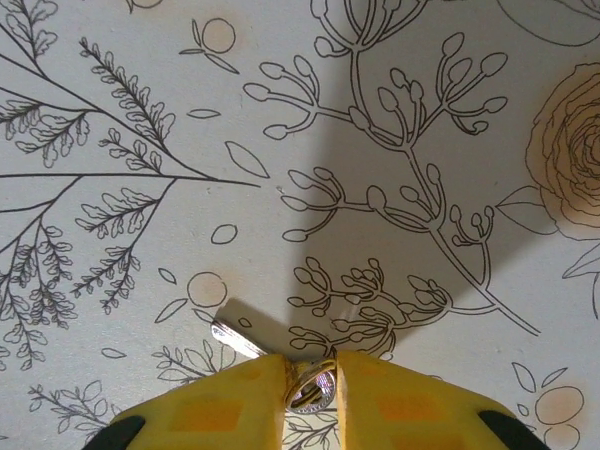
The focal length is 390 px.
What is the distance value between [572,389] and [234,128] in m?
0.105

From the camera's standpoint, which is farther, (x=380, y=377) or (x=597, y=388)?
(x=597, y=388)

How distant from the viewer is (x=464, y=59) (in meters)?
0.082

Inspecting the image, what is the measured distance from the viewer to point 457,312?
93 millimetres

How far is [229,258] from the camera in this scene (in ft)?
0.292

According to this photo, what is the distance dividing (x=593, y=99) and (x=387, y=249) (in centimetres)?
5.6

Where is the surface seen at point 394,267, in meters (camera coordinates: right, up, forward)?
(0.022, -0.010, 0.090)

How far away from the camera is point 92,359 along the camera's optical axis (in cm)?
9.3

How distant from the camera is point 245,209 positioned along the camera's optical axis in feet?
0.285

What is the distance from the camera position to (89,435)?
0.318 feet

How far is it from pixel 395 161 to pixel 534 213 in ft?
0.115

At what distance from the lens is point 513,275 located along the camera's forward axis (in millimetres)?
91

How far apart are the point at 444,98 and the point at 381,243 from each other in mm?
34

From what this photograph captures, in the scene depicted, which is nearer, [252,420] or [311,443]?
[252,420]

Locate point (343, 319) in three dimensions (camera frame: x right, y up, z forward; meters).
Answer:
(0.010, -0.022, 0.093)

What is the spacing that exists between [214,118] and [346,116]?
28 mm

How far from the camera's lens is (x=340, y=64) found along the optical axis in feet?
0.266

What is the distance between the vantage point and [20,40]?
79mm

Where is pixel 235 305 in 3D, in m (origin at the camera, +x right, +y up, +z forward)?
(-0.015, -0.019, 0.091)

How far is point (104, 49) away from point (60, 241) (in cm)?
4.3
